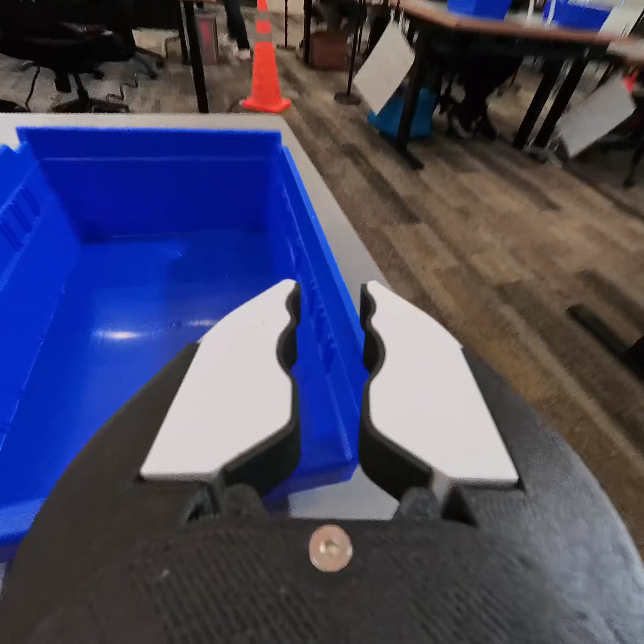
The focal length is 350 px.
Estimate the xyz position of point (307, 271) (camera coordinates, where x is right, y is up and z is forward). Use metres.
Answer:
(-0.009, 0.036, 0.242)

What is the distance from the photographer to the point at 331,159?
216.7 cm

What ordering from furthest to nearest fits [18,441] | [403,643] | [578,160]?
[578,160] → [18,441] → [403,643]

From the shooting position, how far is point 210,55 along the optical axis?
3.412 meters

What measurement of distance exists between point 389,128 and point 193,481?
2.826 metres

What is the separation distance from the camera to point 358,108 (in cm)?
289.9

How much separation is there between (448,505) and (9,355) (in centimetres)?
27.9

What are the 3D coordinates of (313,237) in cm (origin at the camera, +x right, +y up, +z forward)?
(-0.5, 5.6, 22.7)

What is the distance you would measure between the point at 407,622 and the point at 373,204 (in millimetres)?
1934

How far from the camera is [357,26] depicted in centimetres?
319.2

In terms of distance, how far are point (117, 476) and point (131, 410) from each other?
0.051 ft

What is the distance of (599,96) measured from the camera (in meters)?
2.161

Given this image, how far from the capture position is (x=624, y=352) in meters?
1.225

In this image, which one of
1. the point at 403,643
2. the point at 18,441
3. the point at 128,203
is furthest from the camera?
the point at 128,203

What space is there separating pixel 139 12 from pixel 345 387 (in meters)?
1.831

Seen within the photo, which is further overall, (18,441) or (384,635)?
(18,441)

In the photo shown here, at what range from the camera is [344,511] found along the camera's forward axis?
0.691 feet

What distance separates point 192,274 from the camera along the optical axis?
33.1cm

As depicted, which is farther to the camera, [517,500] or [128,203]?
[128,203]

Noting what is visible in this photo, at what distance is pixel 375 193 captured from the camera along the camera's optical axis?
6.335 feet

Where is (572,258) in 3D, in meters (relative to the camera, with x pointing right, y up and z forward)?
(1.220, 0.316, 1.659)

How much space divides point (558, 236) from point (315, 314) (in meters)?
2.058

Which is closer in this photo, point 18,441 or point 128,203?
point 18,441
